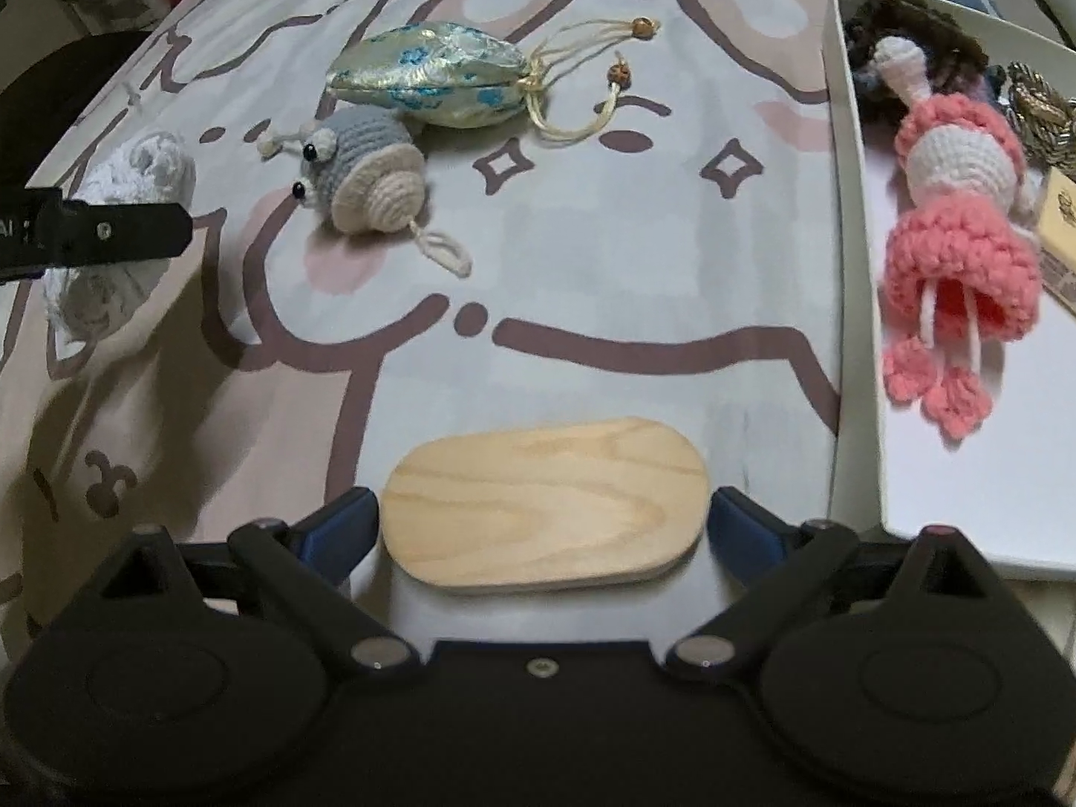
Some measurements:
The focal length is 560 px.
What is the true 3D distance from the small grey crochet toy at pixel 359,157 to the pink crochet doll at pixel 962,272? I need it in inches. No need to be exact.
Best guess: 8 inches.
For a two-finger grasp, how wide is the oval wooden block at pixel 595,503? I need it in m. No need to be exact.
That'd be about 0.04 meters.
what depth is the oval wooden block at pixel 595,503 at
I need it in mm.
126 millimeters, roughly.
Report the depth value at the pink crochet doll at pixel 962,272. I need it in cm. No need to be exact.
Its depth is about 13 centimeters.
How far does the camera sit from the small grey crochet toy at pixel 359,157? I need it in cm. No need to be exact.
About 20 centimeters from the camera.
